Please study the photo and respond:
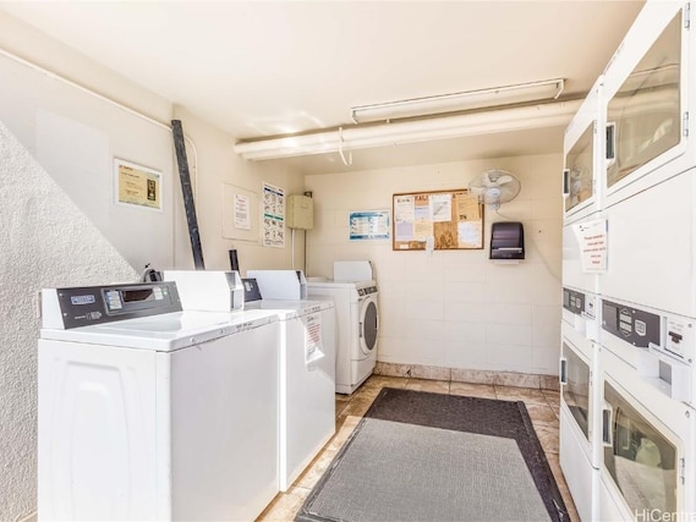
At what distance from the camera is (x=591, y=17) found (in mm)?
1538

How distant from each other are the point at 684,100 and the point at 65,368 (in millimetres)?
1997

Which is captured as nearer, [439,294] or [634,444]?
[634,444]

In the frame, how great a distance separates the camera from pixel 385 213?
12.5ft

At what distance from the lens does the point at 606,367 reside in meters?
1.27

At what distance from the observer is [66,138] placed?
1.67 meters

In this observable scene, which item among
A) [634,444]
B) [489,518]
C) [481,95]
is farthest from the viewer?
[481,95]

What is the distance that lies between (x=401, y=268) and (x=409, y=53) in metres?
2.30

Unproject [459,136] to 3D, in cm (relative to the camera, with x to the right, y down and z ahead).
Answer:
(78, -88, 249)

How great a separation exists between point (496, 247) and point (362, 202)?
1.45 meters

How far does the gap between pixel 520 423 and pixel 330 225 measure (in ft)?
8.51

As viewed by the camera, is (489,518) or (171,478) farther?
(489,518)

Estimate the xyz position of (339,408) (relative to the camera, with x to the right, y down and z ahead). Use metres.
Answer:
(-0.07, 1.21, 2.88)

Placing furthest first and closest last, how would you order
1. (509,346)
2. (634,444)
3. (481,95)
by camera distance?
(509,346)
(481,95)
(634,444)

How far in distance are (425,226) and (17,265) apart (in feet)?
10.3

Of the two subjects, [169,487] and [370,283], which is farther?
[370,283]

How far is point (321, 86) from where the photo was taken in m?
2.12

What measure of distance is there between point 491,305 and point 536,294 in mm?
418

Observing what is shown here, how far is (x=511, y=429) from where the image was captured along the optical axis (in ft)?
8.26

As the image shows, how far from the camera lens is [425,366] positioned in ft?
12.1

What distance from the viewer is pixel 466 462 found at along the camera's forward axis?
6.86 ft

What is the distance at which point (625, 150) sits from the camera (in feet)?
3.75

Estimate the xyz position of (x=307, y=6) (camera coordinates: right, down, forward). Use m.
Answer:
(-0.17, -1.05, 1.46)
